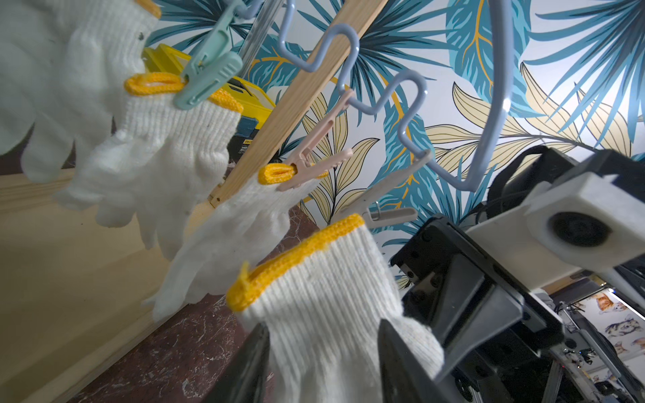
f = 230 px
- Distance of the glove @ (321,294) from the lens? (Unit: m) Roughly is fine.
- Around 0.10 m.
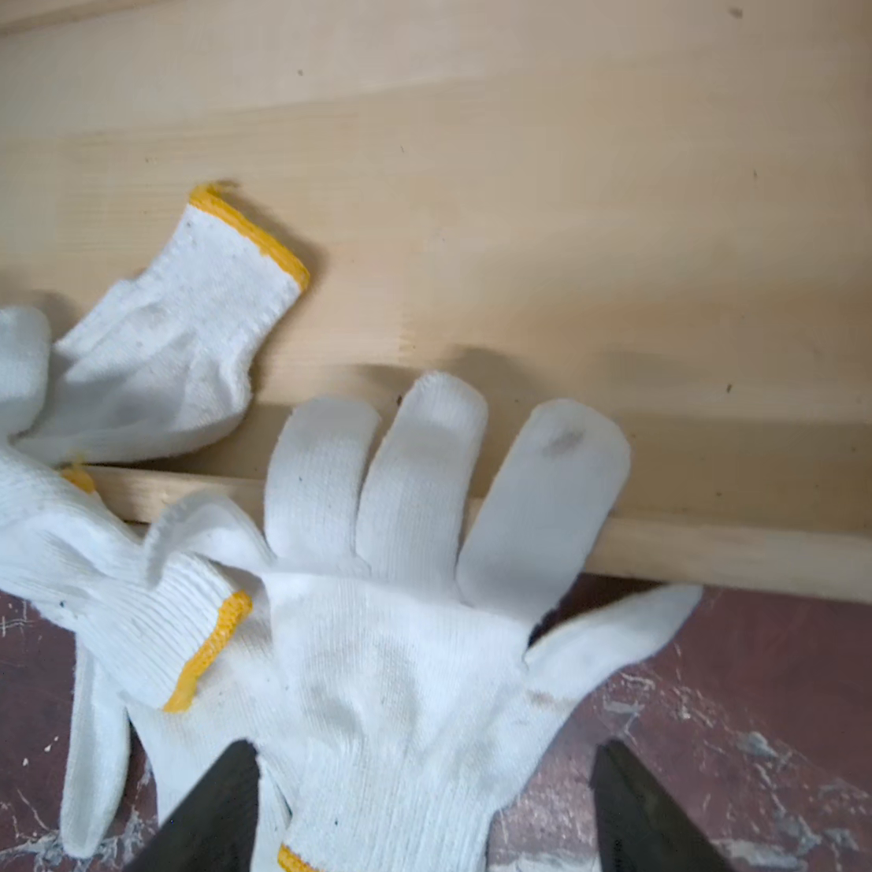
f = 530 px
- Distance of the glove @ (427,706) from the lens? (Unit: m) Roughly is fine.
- Around 0.19 m.
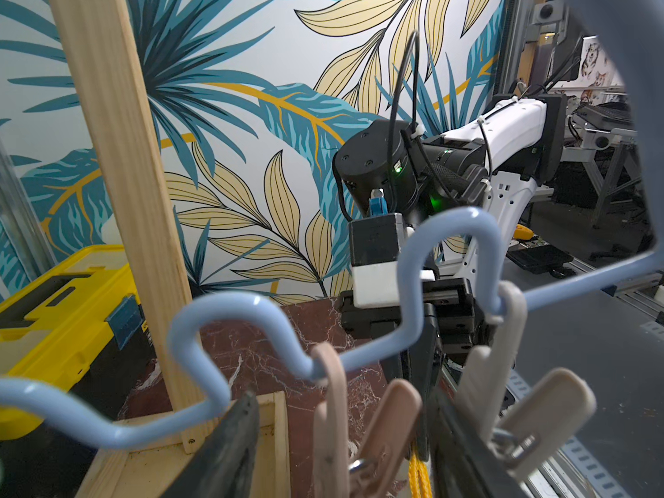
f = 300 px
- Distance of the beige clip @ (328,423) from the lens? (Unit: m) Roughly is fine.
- Around 0.07 m.
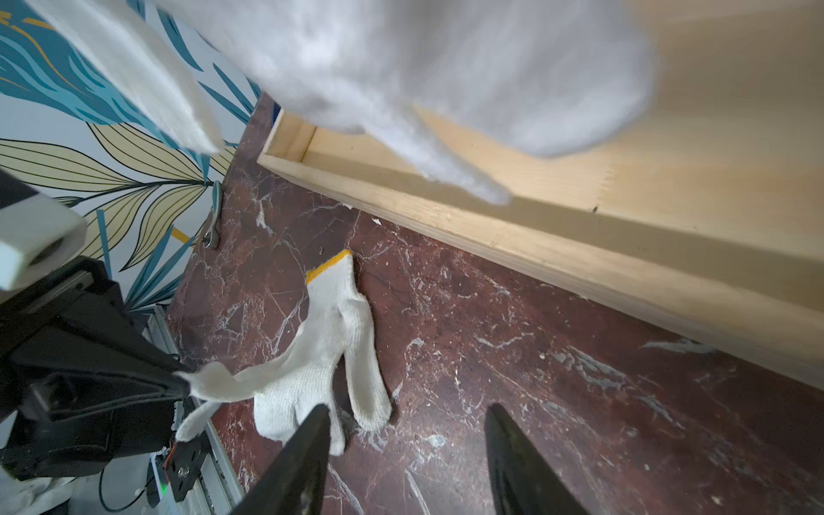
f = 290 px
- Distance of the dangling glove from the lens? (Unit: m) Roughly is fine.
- Around 0.23 m.
